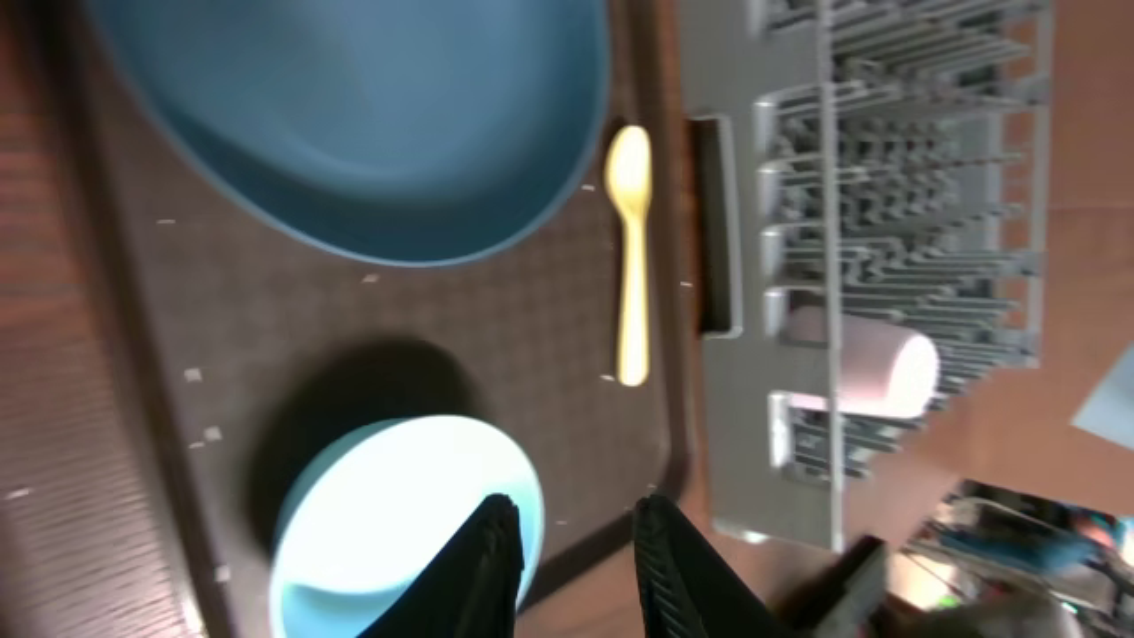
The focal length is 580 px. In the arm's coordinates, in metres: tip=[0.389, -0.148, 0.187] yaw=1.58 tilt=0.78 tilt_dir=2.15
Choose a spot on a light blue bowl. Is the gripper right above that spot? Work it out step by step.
Light blue bowl: pixel (396, 484)
Spot straight below the gripper: (277, 374)
Error right in the picture ~ 0.049 m
Error up in the picture ~ -0.056 m
Picture right, in the arm's axes = (cos(yaw), sin(yaw)) = (cos(1.58), sin(1.58)) = (-0.009, 1.000)
Picture up, in the arm's axes = (-sin(yaw), cos(yaw)) = (-1.000, -0.009)
Move = error right * picture right + error up * picture up = 0.049 * (-0.009, 1.000) + (-0.056) * (-1.000, -0.009) = (0.056, 0.050) m
New position = tip + move = (0.389, -0.148) + (0.056, 0.050) = (0.445, -0.098) m
Length of the move = sqrt(0.056**2 + 0.050**2) = 0.075 m
Lined up (within 0.02 m)? 0.075 >= 0.02, so no
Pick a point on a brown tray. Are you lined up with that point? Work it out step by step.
Brown tray: pixel (286, 344)
Spot straight below the gripper: (277, 374)
Error right in the picture ~ 0.004 m
Error up in the picture ~ 0.013 m
Picture right, in the arm's axes = (cos(yaw), sin(yaw)) = (cos(1.58), sin(1.58)) = (-0.009, 1.000)
Picture up, in the arm's axes = (-sin(yaw), cos(yaw)) = (-1.000, -0.009)
Move = error right * picture right + error up * picture up = 0.004 * (-0.009, 1.000) + 0.013 * (-1.000, -0.009) = (-0.013, 0.004) m
New position = tip + move = (0.389, -0.148) + (-0.013, 0.004) = (0.376, -0.144) m
Length of the move = sqrt((-0.013)**2 + 0.004**2) = 0.014 m
Lined up (within 0.02 m)? 0.014 < 0.02, so yes
